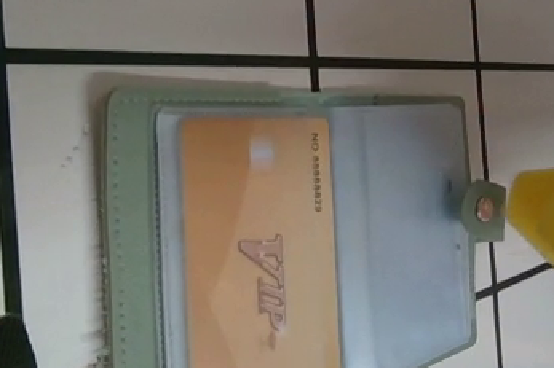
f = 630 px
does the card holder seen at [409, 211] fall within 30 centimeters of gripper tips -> Yep
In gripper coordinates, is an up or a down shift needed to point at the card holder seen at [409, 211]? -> Down
